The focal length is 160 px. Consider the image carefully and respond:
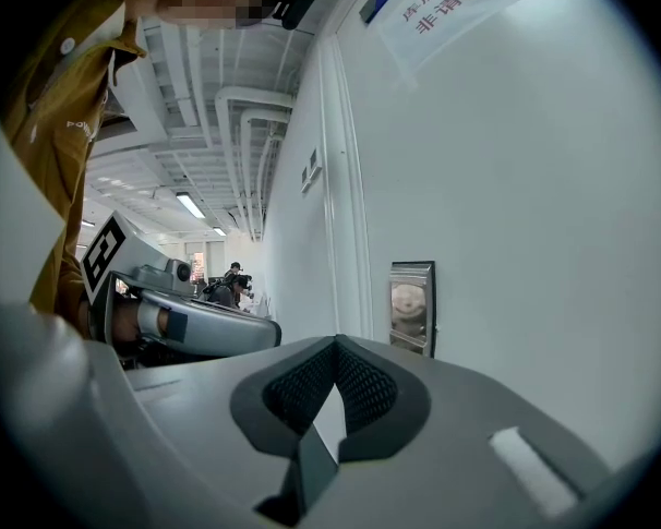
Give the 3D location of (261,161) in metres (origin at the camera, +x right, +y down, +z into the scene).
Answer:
(-0.655, -0.951, 1.328)

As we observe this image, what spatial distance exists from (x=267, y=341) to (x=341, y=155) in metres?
0.374

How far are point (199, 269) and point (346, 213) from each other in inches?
189.48

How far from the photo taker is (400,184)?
21.1cm

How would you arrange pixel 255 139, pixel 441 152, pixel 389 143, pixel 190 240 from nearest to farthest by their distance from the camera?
pixel 441 152 < pixel 389 143 < pixel 255 139 < pixel 190 240

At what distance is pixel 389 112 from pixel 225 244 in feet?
14.718

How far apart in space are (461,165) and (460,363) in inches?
8.75

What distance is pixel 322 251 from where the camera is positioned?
48.8cm

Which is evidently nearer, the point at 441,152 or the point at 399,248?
the point at 441,152

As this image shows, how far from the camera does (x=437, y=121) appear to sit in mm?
136

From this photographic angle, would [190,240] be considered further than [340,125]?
Yes

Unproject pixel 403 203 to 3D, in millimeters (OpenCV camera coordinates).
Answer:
(102, -86, 212)

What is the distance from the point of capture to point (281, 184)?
114.5 centimetres

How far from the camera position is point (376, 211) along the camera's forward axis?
10.41 inches

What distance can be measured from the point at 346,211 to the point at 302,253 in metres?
0.413

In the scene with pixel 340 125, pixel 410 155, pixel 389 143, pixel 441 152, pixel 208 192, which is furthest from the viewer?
pixel 208 192

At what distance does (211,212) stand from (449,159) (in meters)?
3.534

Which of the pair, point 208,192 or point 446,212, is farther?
point 208,192

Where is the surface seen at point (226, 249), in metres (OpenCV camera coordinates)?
(-2.598, -0.366, 3.737)

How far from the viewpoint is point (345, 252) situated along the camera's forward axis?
343mm

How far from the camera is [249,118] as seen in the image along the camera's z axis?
845 millimetres

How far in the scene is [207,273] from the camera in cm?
369.9

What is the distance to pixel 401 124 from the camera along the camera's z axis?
184 millimetres
